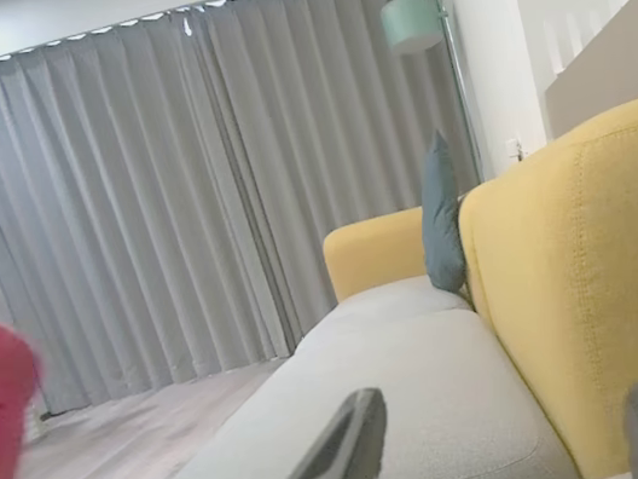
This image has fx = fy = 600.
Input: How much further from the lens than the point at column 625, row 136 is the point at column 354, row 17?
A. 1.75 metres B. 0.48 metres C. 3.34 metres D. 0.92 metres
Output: C. 3.34 metres
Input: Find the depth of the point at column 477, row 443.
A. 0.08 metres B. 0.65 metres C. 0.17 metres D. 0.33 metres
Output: B. 0.65 metres
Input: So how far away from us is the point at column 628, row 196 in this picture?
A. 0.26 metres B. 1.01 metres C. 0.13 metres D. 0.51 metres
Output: D. 0.51 metres
